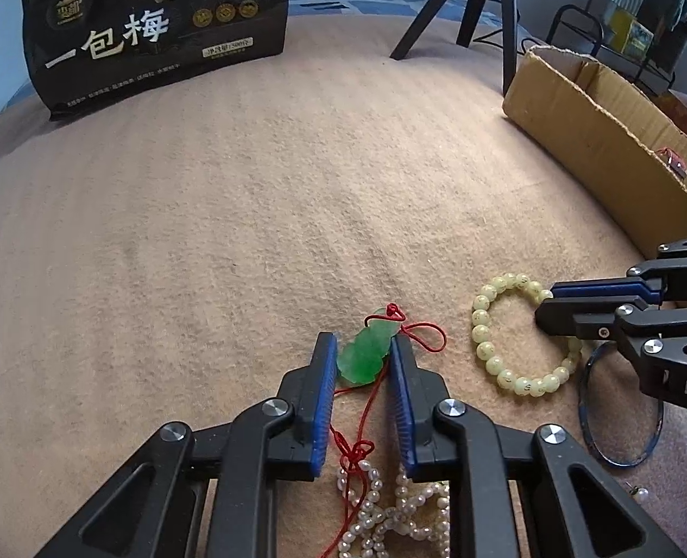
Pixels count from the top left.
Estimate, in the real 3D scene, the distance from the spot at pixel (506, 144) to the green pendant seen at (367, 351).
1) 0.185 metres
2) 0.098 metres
1
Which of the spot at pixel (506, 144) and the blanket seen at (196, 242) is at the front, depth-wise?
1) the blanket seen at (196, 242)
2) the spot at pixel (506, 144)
1
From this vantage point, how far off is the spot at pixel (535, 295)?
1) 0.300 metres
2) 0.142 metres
2
